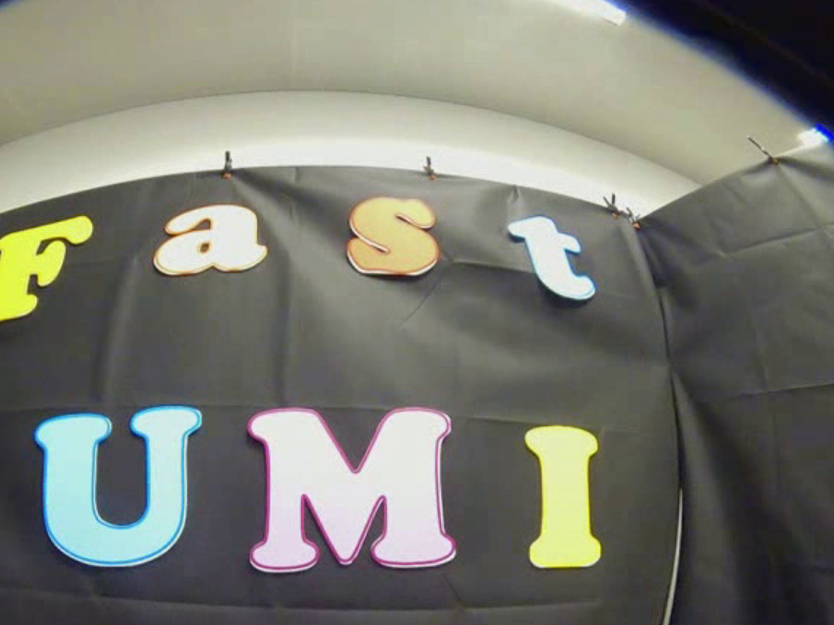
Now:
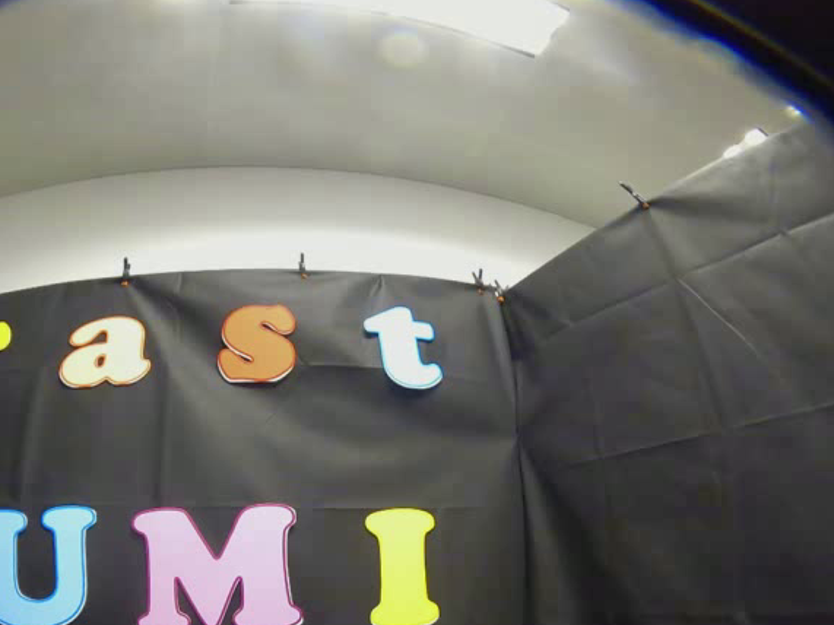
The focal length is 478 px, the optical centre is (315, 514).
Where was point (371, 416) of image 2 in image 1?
[525, 323]
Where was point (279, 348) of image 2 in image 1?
[419, 241]
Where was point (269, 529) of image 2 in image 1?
[419, 438]
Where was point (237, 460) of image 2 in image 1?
[376, 358]
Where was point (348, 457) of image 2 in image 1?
[503, 364]
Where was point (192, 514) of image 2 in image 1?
[324, 417]
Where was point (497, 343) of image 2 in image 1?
[639, 268]
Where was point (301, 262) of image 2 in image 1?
[428, 165]
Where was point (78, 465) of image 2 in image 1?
[177, 360]
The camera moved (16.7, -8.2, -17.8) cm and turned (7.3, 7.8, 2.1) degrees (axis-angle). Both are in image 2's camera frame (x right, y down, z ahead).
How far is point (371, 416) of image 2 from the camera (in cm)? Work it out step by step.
In image 1: (525, 323)
Lens distortion: too large to triangulate
Estimated depth ≈ 113.4 cm
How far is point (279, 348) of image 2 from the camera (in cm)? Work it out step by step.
In image 1: (419, 241)
Lens distortion: too large to triangulate
Estimated depth ≈ 114.5 cm
